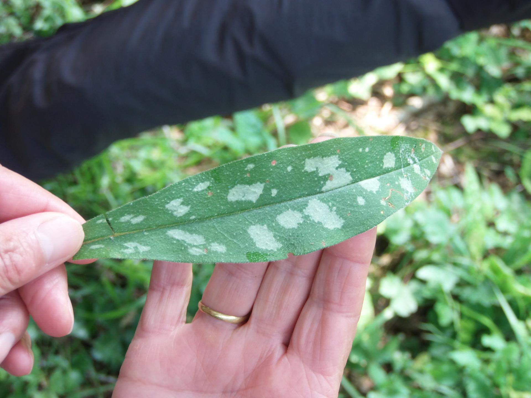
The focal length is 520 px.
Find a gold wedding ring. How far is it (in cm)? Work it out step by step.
Position in the image: (222, 315)
Opposite edges: (197, 306), (246, 321)
Size in the image = √((246 - 197)² + (321 - 306)²) = 51 px
Actual size ≈ 2.0 cm
Distance from the camera = focal length × actual size / size in the image = 520 × 2.0 / 51 = 20.4 cm
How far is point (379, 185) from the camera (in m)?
0.17
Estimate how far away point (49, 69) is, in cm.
22.1
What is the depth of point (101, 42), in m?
0.22
